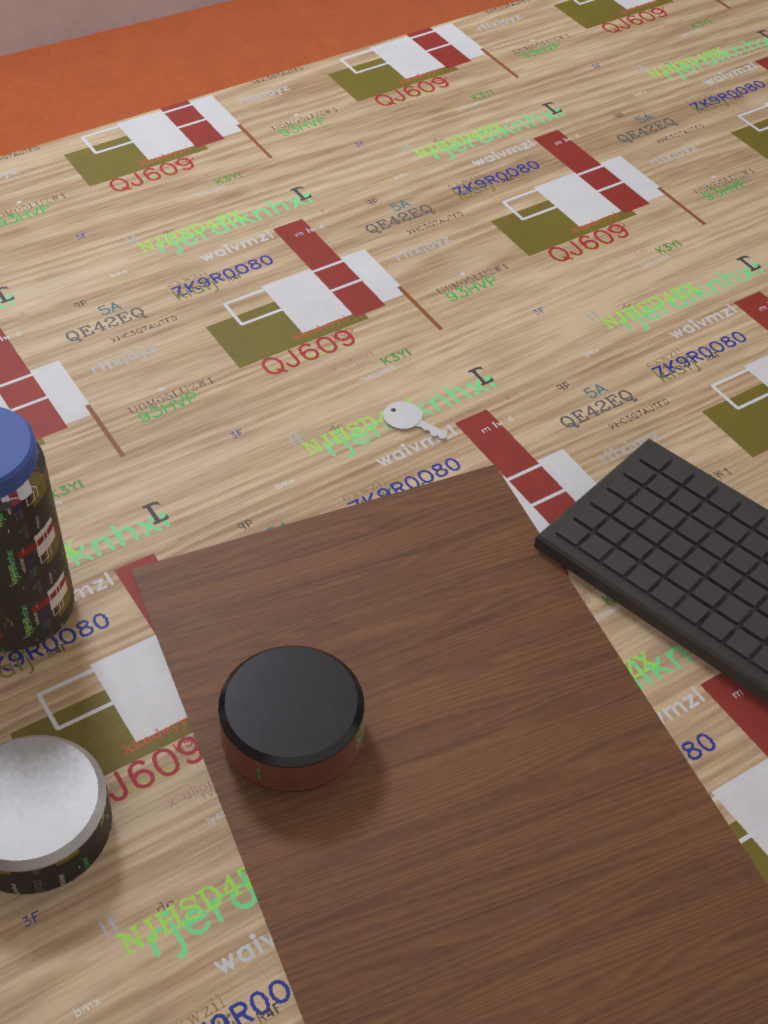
**Question:** What's the depth of the can at pixel [291, 718] in this frame (cm)? Digits only.
**Answer:** 80.0

**Question:** Determine whether the key at pixel [409, 419] is positioned at a distance of less than 44 centimeters from the camera.
**Answer:** no

**Question:** Which has the larger distance to the camera, the point at [142, 89] or the point at [546, 533]?
**Answer:** point at [142, 89]

